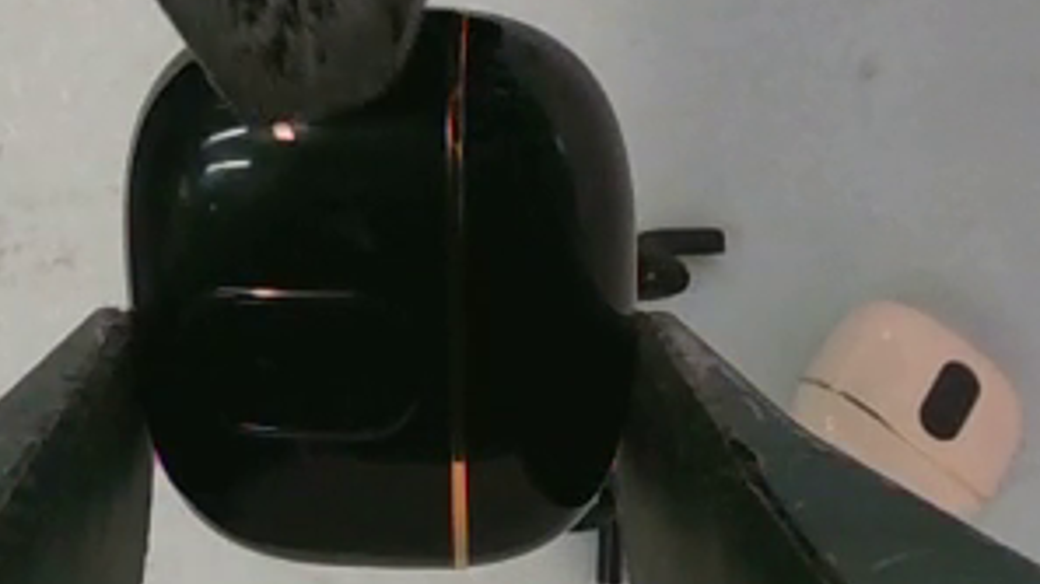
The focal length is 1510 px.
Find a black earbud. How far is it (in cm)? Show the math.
Position in the image: (383, 250)
Edge pixels: (135, 304), (635, 279)
Apparent size = sqrt((635 - 135)**2 + (304 - 279)**2) = 501 px
Actual size ~ 4.4 cm
Distance = focal length * actual size / apparent size = 1510 * 4.4 / 501 = 13.3 cm
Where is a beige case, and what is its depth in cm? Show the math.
Position in the image: (908, 396)
Edge pixels: (824, 349), (1012, 457)
Apparent size = sqrt((1012 - 824)**2 + (457 - 349)**2) = 217 px
Actual size ~ 5.2 cm
Distance = focal length * actual size / apparent size = 1510 * 5.2 / 217 = 36.2 cm
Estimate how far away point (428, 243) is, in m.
0.12
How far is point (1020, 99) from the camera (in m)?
0.38
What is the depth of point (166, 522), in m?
0.33
